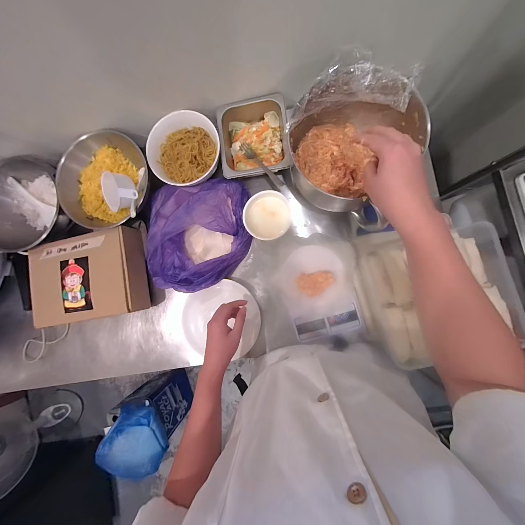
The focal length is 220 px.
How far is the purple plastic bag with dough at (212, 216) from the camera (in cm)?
53.9
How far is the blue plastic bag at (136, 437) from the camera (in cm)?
92.5
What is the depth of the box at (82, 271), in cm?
55.8
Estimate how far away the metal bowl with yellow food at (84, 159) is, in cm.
54.4
